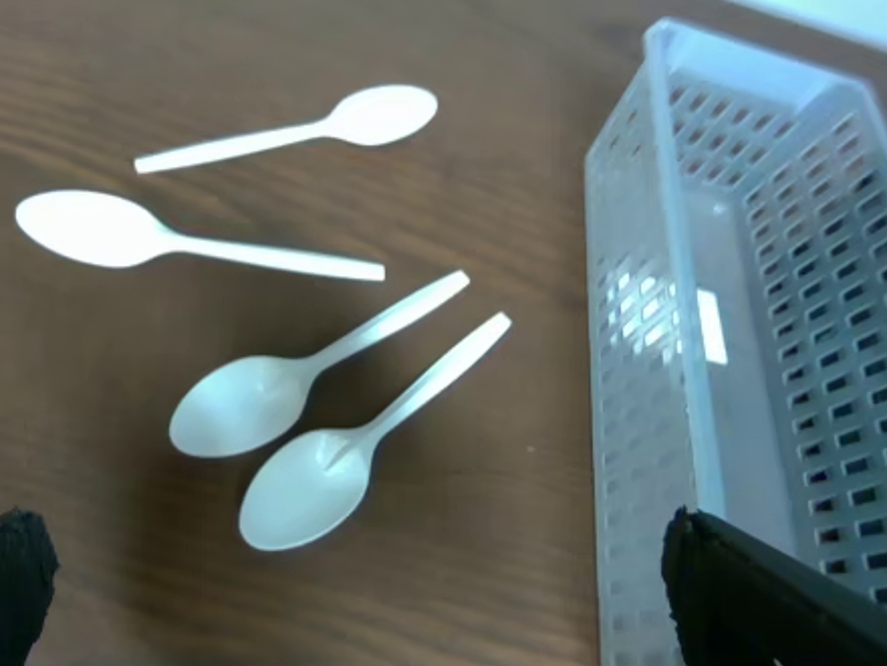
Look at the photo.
the white basket seen at (793, 418) L/R: Right.
lateral correction for the white spoon seen at (240, 406): Left.
end effector to the white basket seen at (793, 418) axial: 7.8 in.
fingertip plane to the white spoon seen at (240, 406): 6.1 in.
